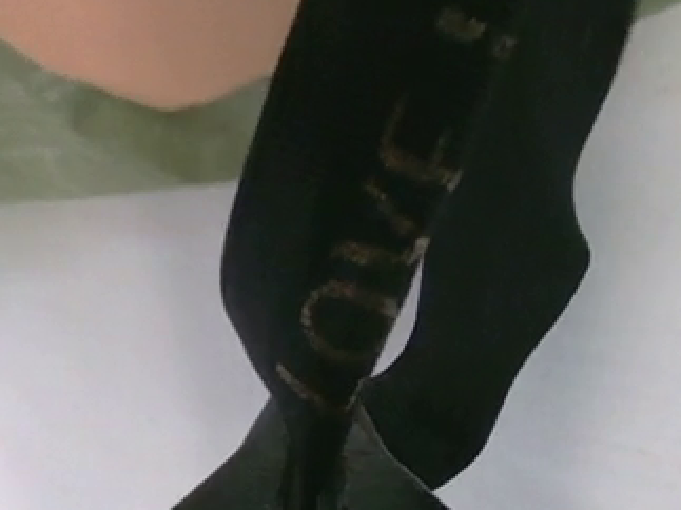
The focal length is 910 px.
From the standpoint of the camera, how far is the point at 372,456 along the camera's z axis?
0.11 metres

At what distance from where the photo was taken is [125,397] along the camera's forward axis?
24.6 centimetres

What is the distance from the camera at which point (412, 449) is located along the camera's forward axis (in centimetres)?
18.2

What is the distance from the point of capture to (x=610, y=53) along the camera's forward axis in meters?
0.13

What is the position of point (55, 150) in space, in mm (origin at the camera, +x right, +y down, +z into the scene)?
(-51, -18, 161)

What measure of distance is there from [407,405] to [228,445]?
0.07m

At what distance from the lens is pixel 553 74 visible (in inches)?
5.12

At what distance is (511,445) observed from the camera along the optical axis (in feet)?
0.58

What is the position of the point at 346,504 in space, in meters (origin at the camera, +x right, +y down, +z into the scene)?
(0.001, 0.025, 0.090)

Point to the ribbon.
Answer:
[401, 180]

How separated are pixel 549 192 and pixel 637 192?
13 mm

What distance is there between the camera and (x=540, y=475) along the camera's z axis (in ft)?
0.58

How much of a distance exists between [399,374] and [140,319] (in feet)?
0.27

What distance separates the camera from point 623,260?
0.15m
